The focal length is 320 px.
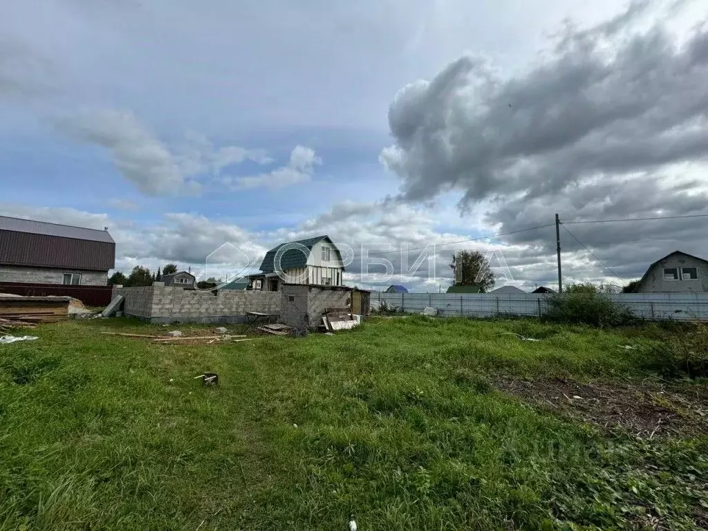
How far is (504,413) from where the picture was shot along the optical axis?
14.5 feet

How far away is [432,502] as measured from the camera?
268 centimetres

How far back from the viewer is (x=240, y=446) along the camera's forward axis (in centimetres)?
367

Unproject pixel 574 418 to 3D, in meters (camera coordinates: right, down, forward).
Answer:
(3.03, 2.10, 4.43)

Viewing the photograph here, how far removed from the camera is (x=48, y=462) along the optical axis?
2.81m

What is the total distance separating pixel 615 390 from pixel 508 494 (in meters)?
5.01

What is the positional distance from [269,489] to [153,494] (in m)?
0.95

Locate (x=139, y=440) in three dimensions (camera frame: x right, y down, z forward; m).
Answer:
(-2.31, 1.88, 3.49)

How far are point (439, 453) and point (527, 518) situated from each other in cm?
106

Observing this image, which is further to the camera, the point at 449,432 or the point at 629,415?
the point at 629,415

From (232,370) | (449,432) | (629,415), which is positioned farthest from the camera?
(232,370)

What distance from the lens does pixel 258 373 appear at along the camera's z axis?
686cm

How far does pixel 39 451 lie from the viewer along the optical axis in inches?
114

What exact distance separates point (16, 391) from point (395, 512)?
456 centimetres

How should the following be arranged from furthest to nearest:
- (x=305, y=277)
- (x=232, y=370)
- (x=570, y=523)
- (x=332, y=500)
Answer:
(x=305, y=277) → (x=232, y=370) → (x=332, y=500) → (x=570, y=523)

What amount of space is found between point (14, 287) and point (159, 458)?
2361cm

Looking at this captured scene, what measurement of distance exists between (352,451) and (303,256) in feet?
64.8

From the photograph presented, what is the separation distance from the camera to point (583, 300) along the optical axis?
15.6 meters

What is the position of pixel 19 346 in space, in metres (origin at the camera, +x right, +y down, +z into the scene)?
(-5.93, 1.44, 5.72)

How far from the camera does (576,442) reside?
12.0 feet

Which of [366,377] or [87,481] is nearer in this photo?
[87,481]

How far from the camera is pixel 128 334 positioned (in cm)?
1071

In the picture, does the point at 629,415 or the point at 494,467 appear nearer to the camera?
the point at 494,467
